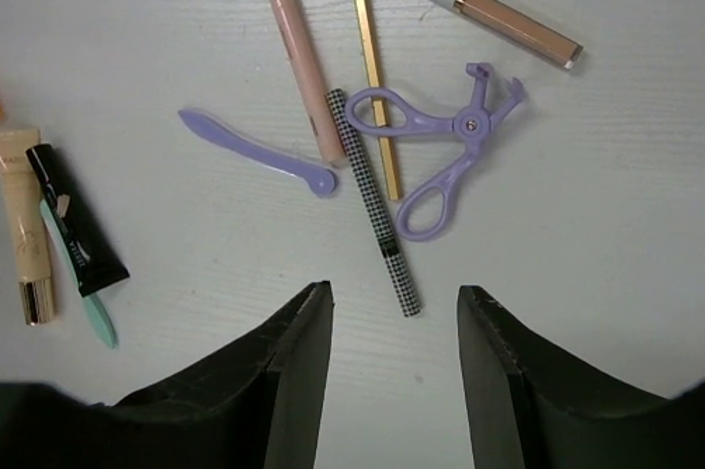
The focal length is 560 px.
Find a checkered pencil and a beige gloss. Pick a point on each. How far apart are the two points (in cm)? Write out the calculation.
Checkered pencil: pixel (336, 97), depth: about 29.5 cm
Beige gloss: pixel (9, 146), depth: about 34.8 cm
Offset in the image plane: about 21.5 cm
Depth offset = 34.8 - 29.5 = 5.3 cm
Total distance = sqrt(offset in the image plane^2 + depth offset^2) = sqrt(21.5^2 + 5.3^2) = 22.1 cm
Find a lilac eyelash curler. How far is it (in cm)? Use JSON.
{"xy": [473, 125], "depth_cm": 27.0}
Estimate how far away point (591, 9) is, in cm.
26.5
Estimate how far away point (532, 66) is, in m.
0.275
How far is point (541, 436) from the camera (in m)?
0.059
